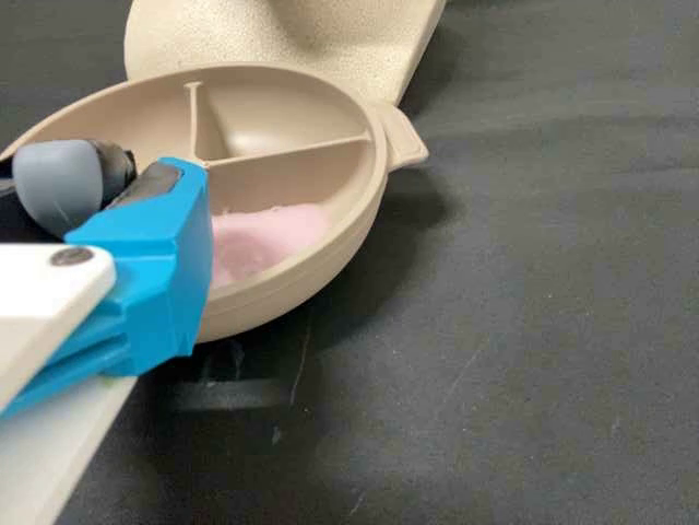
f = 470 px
How far is the point at column 259, row 72 beyond the point at column 250, row 420 as seen from the camera?
Answer: Relative to the camera, the point at column 259, row 72 is deeper than the point at column 250, row 420 by 0.087 m.
Depth to the point at column 80, row 73, please.
Answer: The camera's distance to the point at column 80, row 73 comes out to 0.367 m.
For this image, determine the depth of the point at column 281, row 303.
Answer: The camera is separated from the point at column 281, row 303 by 0.165 m.
